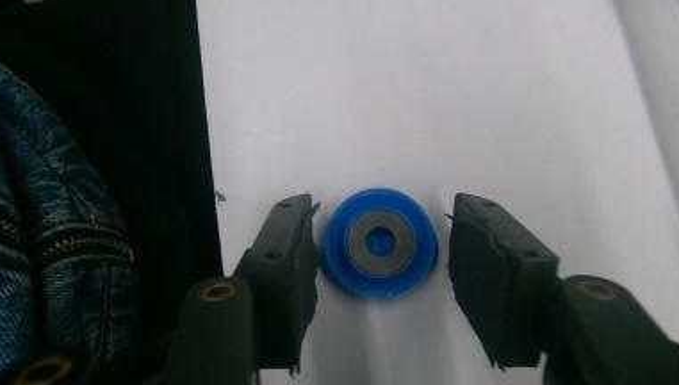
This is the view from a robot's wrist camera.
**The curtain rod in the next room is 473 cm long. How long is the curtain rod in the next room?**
473 cm

**How far away from the viewer does the small blue round cap near <359, 220> sit in centimeters? Just the number.**
10.2

**Any idea how far the surface at <293, 41> is from the small blue round cap near <359, 220> in centimeters? Just the number.**
6.1

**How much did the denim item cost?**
I can't tell its price from a photo.

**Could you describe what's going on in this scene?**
Two dark gripper fingers sit on either side of a round blue piece with a grey ring in its middle, on a plain white surface. On the left there is a black area and some blue denim with metal zips.

**Which of these is closer to the viewer: the white table near <435, 84> or the surface at <100, 65>?**
white table near <435, 84>

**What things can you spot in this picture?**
A round blue object, dark gripper fingers, a white surface and some denim

